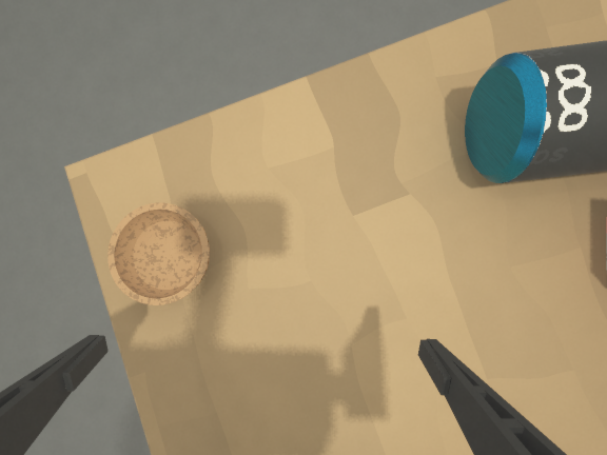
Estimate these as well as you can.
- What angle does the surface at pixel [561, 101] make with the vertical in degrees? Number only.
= 78
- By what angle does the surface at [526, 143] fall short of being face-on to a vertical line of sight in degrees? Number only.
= 60
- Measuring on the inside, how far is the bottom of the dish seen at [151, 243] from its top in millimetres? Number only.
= 10
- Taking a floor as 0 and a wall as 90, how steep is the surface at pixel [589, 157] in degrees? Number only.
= 64
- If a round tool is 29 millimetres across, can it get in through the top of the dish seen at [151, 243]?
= yes
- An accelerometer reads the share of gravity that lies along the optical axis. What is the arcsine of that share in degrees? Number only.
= 81
